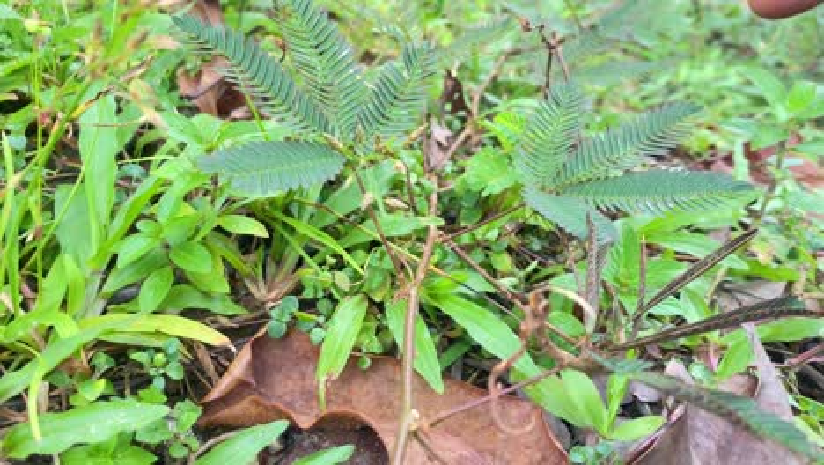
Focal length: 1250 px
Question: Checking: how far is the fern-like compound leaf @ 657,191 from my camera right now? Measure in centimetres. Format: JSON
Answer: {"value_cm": 32.9}

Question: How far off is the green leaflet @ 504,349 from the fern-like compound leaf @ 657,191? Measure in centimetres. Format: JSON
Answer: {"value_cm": 6.0}

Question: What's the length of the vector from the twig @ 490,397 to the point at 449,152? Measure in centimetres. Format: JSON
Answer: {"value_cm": 16.1}

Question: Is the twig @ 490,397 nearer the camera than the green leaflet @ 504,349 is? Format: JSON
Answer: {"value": true}

